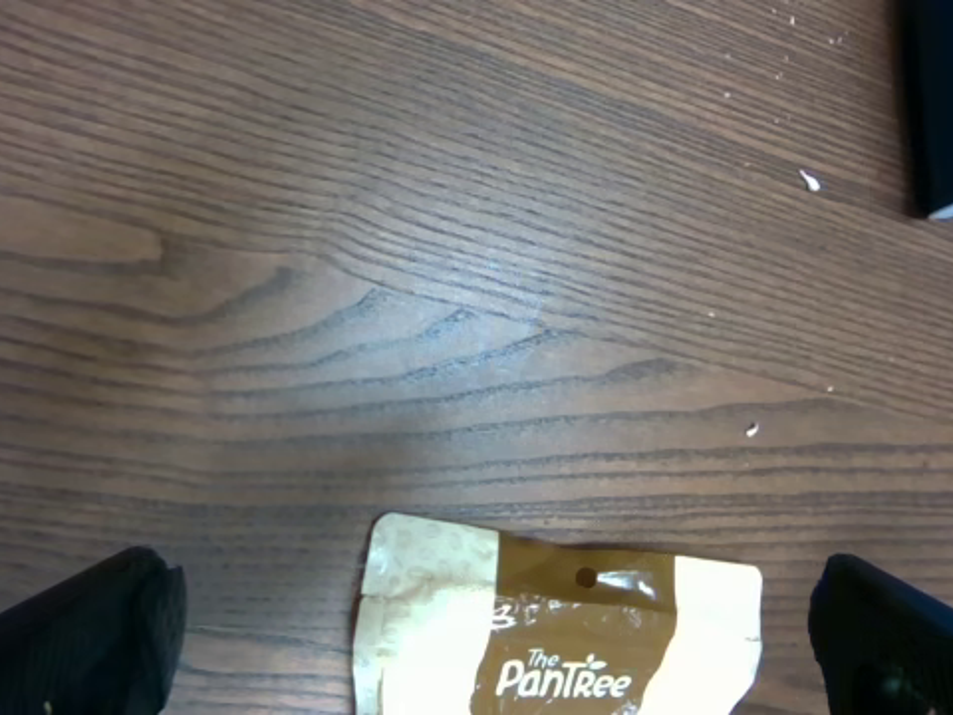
* **lateral correction for the crinkled snack bag at 521,626:** right
* **tool tip to the crinkled snack bag at 521,626 along axis (cm):** 8.5
* **the crinkled snack bag at 521,626 vertical offset from gripper line, end-effector frame (cm):** 10.4 down
